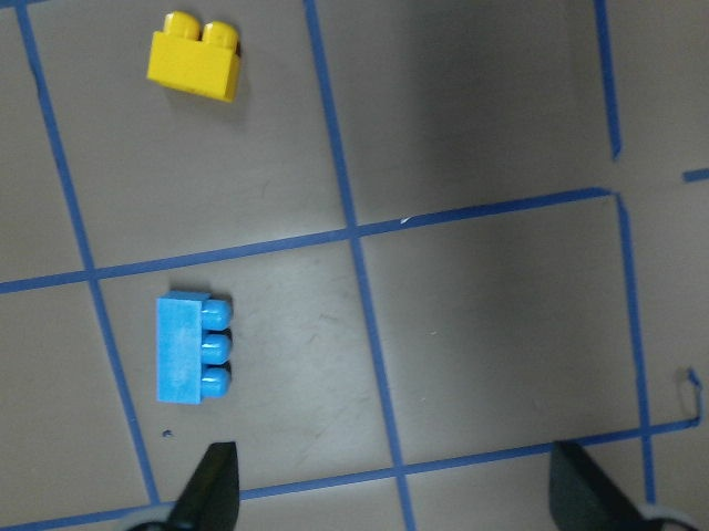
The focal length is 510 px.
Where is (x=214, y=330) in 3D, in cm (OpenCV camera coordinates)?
(-13.1, 5.7, 47.0)

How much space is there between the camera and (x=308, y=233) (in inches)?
18.10

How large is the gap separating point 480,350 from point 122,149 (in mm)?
367

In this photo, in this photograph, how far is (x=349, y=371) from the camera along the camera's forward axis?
1.578 ft

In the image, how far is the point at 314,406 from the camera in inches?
19.16

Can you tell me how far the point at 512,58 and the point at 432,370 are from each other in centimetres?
28.5

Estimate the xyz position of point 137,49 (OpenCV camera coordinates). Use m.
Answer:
(-0.185, -0.185, 0.433)

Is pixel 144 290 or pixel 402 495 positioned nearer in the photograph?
pixel 144 290

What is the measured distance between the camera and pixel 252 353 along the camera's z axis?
47.8 cm

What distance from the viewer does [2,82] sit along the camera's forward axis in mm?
436

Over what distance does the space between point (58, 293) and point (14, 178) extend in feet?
0.352

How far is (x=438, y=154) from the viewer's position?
449 mm

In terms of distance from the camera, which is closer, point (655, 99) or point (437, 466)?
point (655, 99)

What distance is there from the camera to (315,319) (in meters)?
0.473

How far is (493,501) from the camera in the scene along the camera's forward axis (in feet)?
1.651

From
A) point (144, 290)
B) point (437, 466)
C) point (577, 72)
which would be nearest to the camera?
point (577, 72)

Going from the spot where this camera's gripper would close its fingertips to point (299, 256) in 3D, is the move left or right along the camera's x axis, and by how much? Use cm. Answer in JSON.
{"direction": "left", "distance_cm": 6.4}

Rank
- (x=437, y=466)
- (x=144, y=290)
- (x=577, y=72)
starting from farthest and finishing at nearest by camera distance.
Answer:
1. (x=437, y=466)
2. (x=144, y=290)
3. (x=577, y=72)

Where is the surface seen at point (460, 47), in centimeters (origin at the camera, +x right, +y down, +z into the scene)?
(8.7, -18.7, 43.5)

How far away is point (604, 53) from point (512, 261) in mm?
192

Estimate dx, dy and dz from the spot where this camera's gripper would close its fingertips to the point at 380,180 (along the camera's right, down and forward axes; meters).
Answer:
(0.008, -0.134, 0.292)

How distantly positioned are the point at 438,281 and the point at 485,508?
23.3 centimetres

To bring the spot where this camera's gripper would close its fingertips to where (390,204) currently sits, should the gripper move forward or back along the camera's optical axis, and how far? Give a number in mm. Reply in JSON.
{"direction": "forward", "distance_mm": 296}

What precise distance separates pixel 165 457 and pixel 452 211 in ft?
1.174

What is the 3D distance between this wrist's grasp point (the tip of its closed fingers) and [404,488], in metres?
0.377

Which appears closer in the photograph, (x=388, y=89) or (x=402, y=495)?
(x=388, y=89)

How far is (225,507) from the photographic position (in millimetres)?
131
